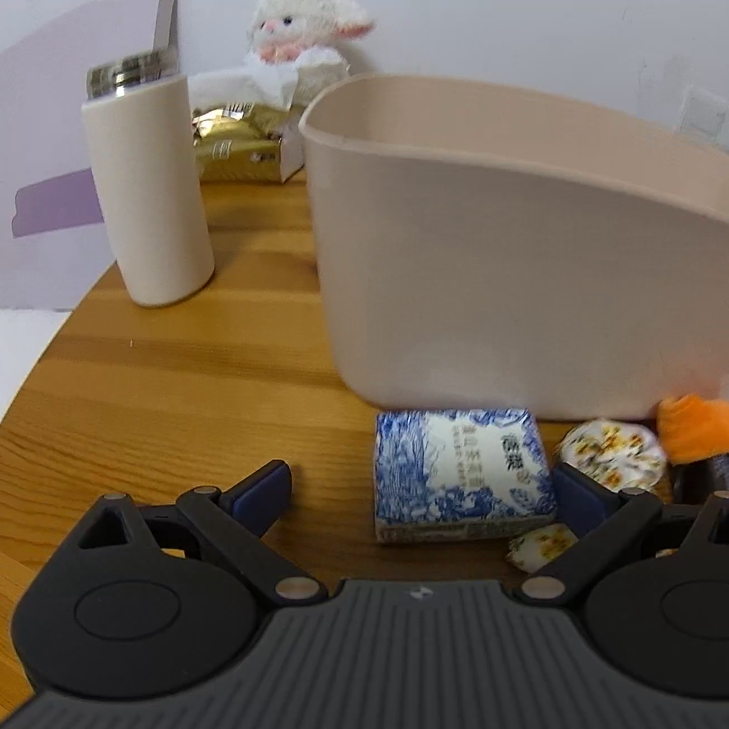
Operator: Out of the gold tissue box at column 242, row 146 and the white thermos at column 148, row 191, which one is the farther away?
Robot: The gold tissue box is more distant.
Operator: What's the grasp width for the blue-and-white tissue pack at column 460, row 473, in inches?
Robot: Somewhere near 2.4 inches.
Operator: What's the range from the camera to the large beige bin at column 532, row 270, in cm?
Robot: The large beige bin at column 532, row 270 sits about 11.0 centimetres away.
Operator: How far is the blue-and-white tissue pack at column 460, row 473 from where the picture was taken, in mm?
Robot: 135 millimetres or so.
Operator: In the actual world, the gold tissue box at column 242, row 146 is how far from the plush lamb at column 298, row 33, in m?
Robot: Around 0.158 metres, point to point.
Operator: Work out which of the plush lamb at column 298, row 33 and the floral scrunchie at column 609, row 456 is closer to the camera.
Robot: That would be the floral scrunchie.
